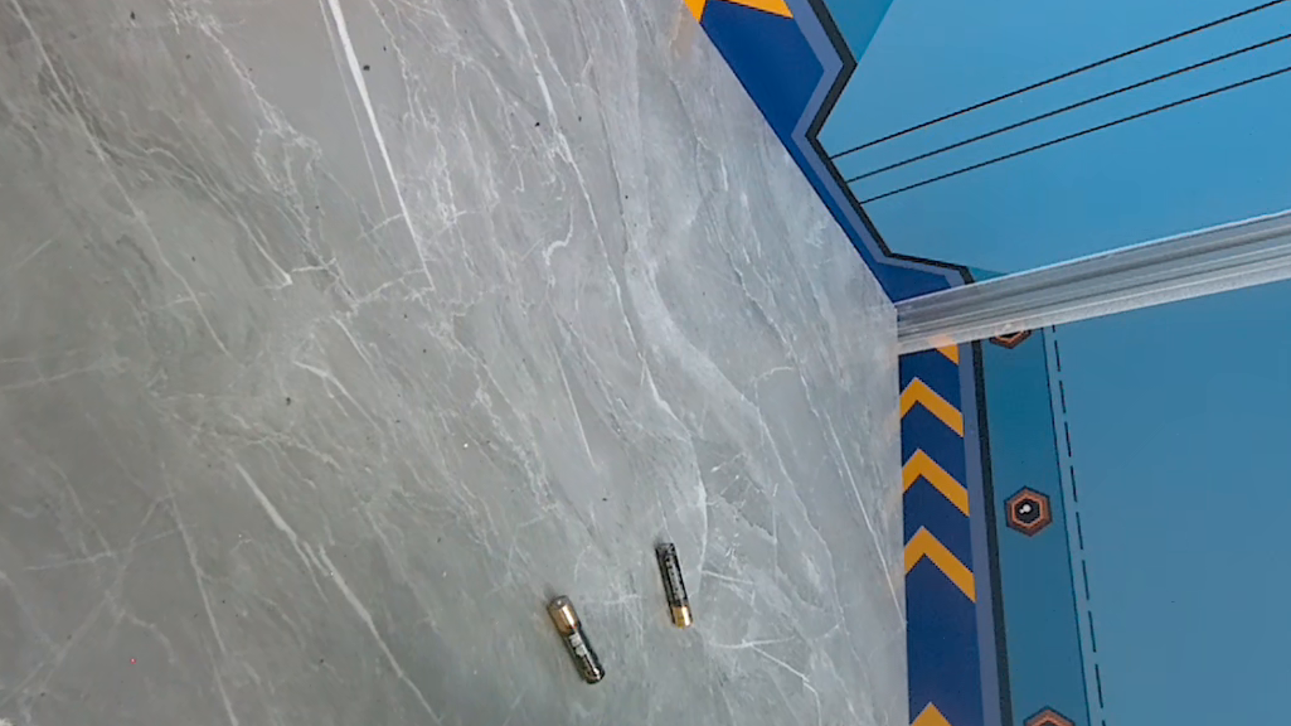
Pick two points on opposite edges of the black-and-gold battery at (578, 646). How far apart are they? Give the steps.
Physical size ≈ 4.5 cm
Opposite edges: (554, 597), (596, 682)
Size in pixels = √((596 − 554)² + (682 − 597)²) = 95 px
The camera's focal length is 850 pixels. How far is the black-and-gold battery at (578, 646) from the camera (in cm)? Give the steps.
Depth = focal length × physical size ÷ size in pixels = 850 × 4.5 ÷ 95 = 40.3 cm
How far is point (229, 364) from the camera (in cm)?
28.6
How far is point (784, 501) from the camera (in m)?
0.62
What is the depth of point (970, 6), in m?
0.64
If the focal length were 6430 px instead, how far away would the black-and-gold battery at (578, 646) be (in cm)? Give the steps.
Depth = focal length × physical size ÷ size in pixels = 6430 × 4.5 ÷ 95 = 304.6 cm
